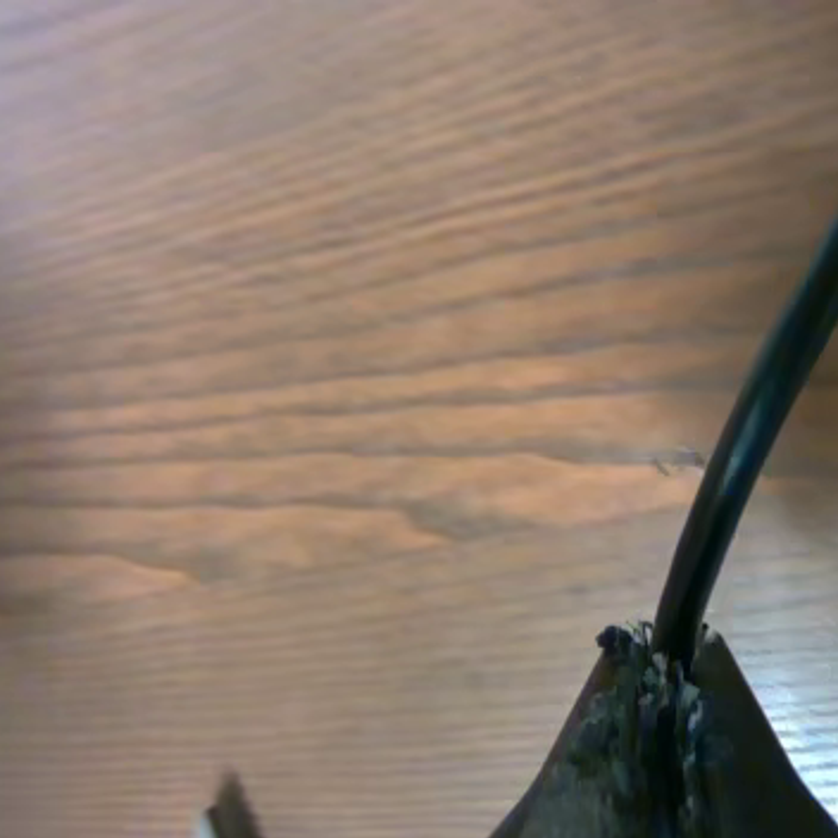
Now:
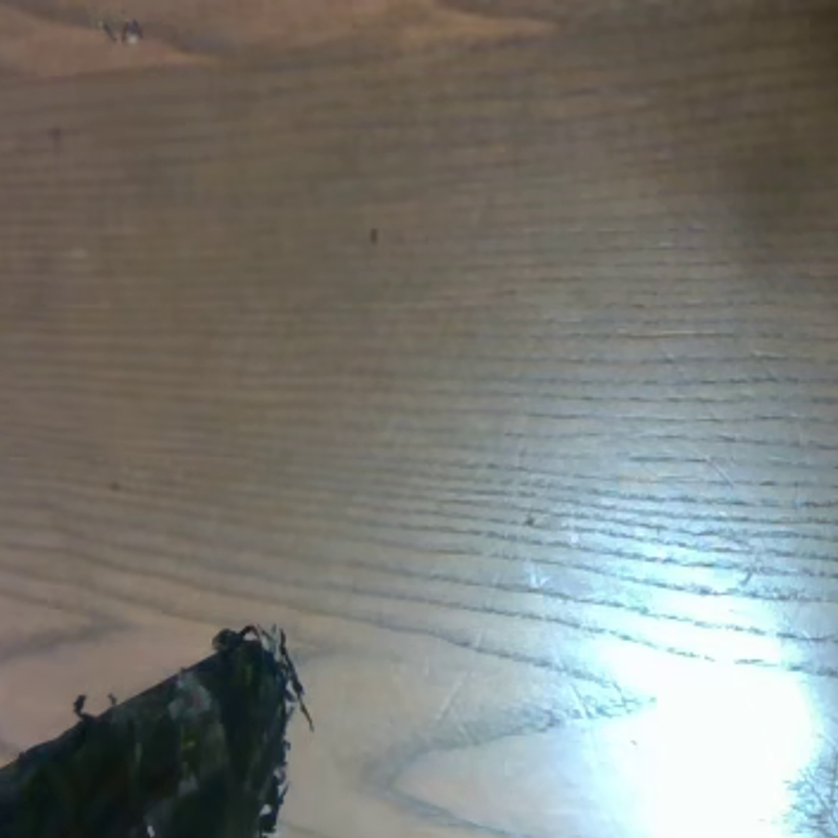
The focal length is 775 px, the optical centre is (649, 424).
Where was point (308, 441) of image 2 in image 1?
out of view
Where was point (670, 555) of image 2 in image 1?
out of view
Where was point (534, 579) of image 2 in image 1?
out of view
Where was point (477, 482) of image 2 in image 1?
out of view
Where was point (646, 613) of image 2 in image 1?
out of view
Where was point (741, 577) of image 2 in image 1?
out of view
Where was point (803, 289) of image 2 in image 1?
out of view
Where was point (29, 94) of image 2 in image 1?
[543, 547]
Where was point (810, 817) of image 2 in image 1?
out of view
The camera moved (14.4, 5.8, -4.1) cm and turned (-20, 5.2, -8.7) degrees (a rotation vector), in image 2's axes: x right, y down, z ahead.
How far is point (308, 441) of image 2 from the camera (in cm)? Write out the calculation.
Same point in image 1: out of view, so can't triangulate
Depth by eye ≈ 23.4 cm
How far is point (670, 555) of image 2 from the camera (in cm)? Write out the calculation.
Same point in image 1: out of view, so can't triangulate
Depth by eye ≈ 21.3 cm
